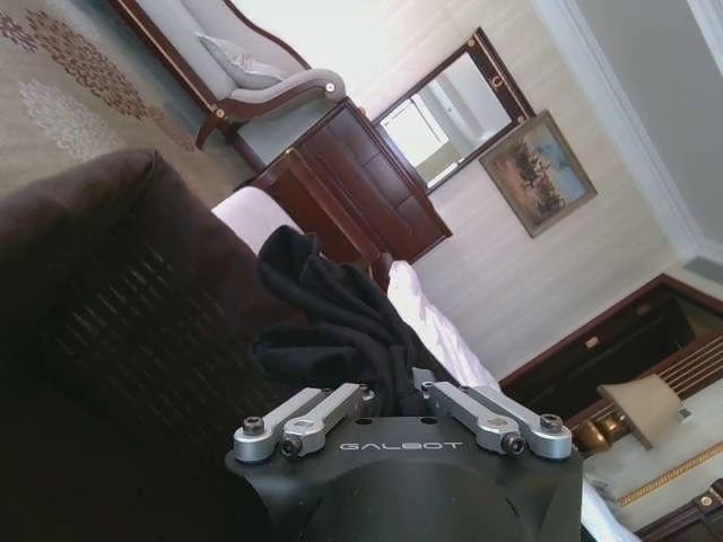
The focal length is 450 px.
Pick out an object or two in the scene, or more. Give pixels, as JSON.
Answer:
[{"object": "clothes", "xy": [340, 328]}]

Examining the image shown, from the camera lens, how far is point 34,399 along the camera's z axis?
1.066 ft

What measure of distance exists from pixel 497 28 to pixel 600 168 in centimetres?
133.3

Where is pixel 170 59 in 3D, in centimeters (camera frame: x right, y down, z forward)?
(-105.5, -119.1, 242.0)

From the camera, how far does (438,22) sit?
307.8 cm

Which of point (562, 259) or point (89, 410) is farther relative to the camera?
point (562, 259)

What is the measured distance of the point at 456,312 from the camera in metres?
3.834

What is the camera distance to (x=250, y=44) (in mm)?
2941

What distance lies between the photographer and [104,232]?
0.290 meters

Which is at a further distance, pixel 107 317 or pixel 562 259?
pixel 562 259

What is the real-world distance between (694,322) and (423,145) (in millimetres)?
2575

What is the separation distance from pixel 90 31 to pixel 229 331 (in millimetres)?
2675

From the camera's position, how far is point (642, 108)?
3185mm

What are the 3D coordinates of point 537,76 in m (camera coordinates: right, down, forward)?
(1.269, -1.464, 3.229)

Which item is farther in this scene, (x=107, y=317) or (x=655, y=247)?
(x=655, y=247)

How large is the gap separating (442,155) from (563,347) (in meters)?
1.957

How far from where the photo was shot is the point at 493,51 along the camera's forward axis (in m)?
3.093

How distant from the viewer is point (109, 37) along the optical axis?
2.456 metres
